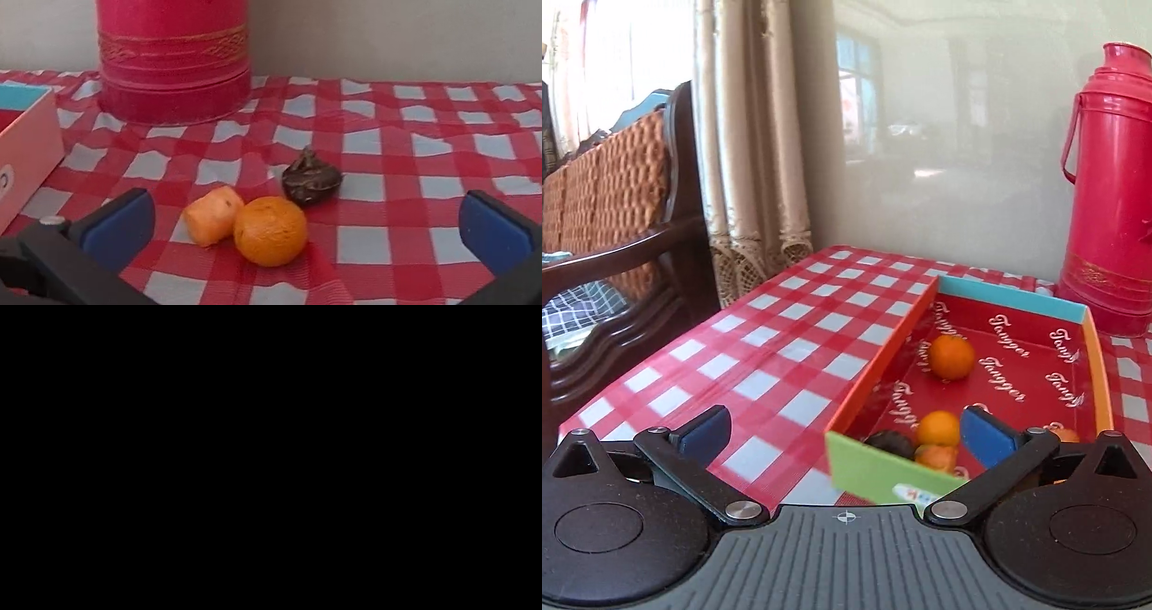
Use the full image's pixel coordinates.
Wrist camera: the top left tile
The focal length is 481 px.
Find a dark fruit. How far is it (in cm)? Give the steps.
Pixel: (313, 178)
Opposite edges: (290, 164), (328, 198)
Size in pixels = sqrt((328 - 290)^2 + (198 - 164)^2) = 51 px
Physical size: about 3.3 cm
Distance from the camera = focal length * physical size / size in pixels = 481 * 3.3 / 51 = 31.1 cm
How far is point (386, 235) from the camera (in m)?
0.27
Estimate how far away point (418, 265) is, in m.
0.24
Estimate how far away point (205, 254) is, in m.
0.25
